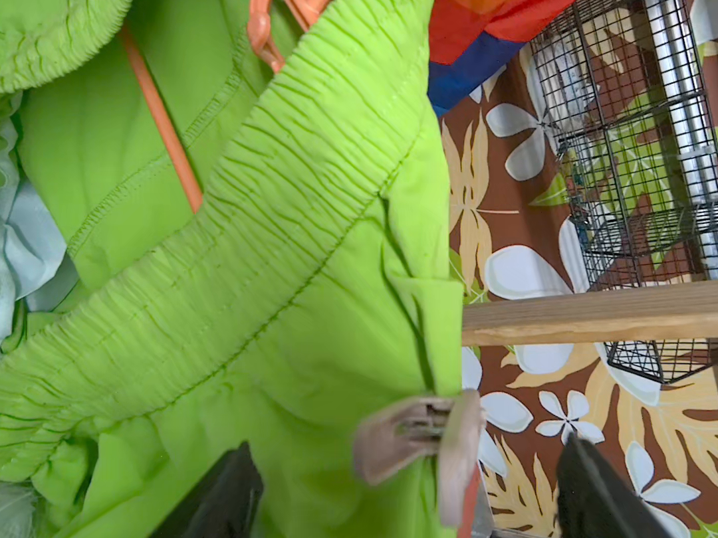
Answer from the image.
### Estimate depth: the green shorts near x=278, y=269. [metres]
around 0.154 m

### Which lies at a shorter distance from the camera: point x=665, y=131 or point x=484, y=209?
point x=665, y=131

### depth from camera for point x=59, y=176
[metres]
around 0.255 m

### Which is the more distant of point x=290, y=167 and point x=28, y=235?
point x=28, y=235

### Can you tell me which is farther away, point x=392, y=345 or point x=60, y=265?
point x=60, y=265

